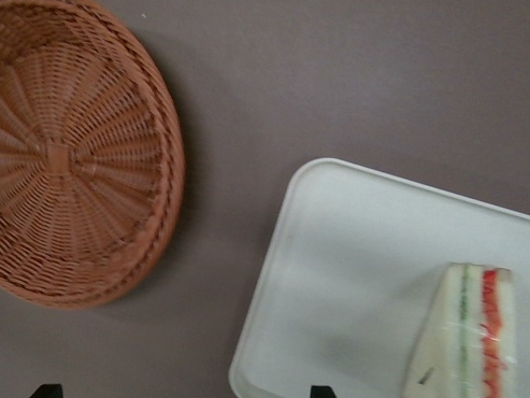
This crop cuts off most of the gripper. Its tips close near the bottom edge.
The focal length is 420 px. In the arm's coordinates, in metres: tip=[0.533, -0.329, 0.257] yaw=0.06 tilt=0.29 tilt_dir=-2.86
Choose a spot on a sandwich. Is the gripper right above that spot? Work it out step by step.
Sandwich: at (468, 353)
Spot straight below the gripper: (280, 252)
Gap right in the picture ~ 0.153 m
Gap up in the picture ~ -0.058 m
Picture right, in the arm's axes = (cos(yaw), sin(yaw)) = (cos(0.06), sin(0.06)) = (0.998, 0.060)
Picture up, in the arm's axes = (-sin(yaw), cos(yaw)) = (-0.060, 0.998)
Move = gap right * picture right + gap up * picture up = 0.153 * (0.998, 0.060) + (-0.058) * (-0.060, 0.998) = (0.156, -0.049) m
New position = tip + move = (0.533, -0.329) + (0.156, -0.049) = (0.689, -0.378) m
Distance to move = sqrt(0.156**2 + (-0.049)**2) = 0.164 m
Lined up (within 0.02 m)? 0.164 >= 0.02, so no
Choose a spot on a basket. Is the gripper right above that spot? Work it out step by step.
Basket: at (52, 154)
Spot straight below the gripper: (280, 252)
Gap right in the picture ~ -0.235 m
Gap up in the picture ~ 0.095 m
Picture right, in the arm's axes = (cos(yaw), sin(yaw)) = (cos(0.06), sin(0.06)) = (0.998, 0.060)
Picture up, in the arm's axes = (-sin(yaw), cos(yaw)) = (-0.060, 0.998)
Move = gap right * picture right + gap up * picture up = -0.235 * (0.998, 0.060) + 0.095 * (-0.060, 0.998) = (-0.240, 0.081) m
New position = tip + move = (0.533, -0.329) + (-0.240, 0.081) = (0.293, -0.248) m
Distance to move = sqrt((-0.240)**2 + 0.081**2) = 0.253 m
Lined up (within 0.02 m)? 0.253 >= 0.02, so no
